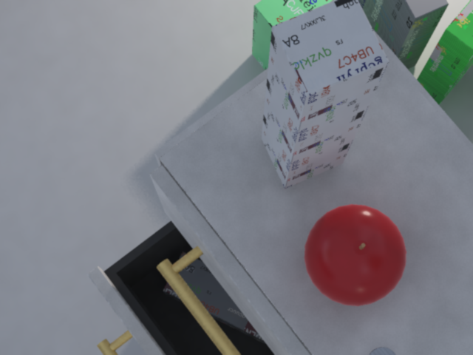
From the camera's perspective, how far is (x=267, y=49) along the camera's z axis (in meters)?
1.09

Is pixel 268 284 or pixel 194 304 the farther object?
pixel 194 304

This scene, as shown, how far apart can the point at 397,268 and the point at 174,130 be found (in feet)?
1.97

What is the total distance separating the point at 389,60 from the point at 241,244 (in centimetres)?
17.4

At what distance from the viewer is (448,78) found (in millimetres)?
1058

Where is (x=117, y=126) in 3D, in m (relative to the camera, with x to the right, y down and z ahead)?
(-0.150, -0.063, 1.143)

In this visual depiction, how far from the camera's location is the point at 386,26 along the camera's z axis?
1.07m

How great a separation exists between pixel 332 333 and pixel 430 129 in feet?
0.53

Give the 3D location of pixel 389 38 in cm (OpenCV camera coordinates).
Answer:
(18.1, -16.4, 108.1)

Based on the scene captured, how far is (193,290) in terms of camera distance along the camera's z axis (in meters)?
0.89

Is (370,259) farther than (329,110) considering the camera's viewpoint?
Yes

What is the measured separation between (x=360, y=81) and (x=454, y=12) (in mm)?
767

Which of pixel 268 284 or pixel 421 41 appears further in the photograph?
pixel 421 41

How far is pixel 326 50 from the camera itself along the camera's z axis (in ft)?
1.47

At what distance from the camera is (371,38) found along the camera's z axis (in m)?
0.45

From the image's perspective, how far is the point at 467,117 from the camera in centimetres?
114.5

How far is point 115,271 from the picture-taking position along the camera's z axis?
0.82 meters
